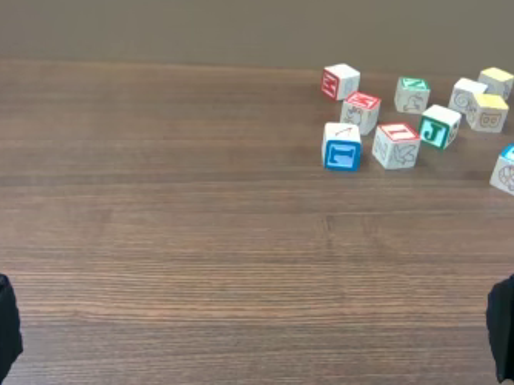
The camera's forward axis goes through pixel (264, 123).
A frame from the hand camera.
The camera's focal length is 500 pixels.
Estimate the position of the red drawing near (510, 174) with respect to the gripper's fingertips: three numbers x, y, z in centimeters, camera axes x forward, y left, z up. (32.9, -21.2, -1.0)
